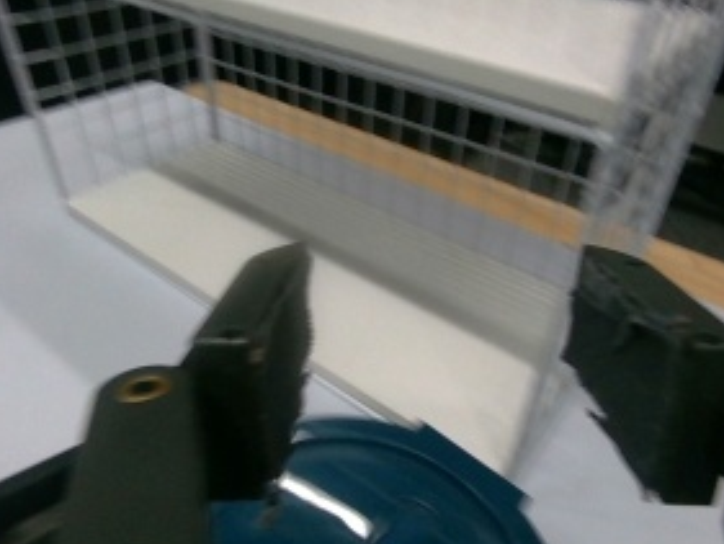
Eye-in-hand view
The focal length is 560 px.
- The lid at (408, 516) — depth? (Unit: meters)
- 0.191 meters
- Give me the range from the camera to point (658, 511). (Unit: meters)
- 0.266 meters
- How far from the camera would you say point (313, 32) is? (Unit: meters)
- 0.207 meters
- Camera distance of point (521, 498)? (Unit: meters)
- 0.200 meters
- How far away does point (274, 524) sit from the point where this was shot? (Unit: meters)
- 0.190 meters
